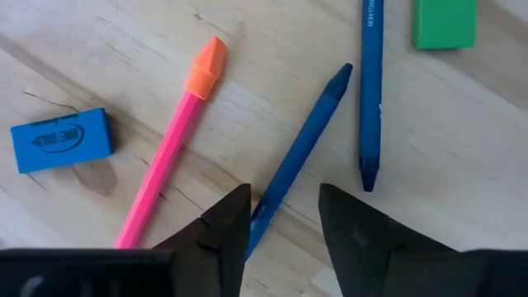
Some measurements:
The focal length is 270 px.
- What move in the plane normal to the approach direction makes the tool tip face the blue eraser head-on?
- left by 3.5 inches, up by 1.0 inches
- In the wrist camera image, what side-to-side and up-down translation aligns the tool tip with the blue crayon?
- right by 0.1 inches, up by 0.8 inches
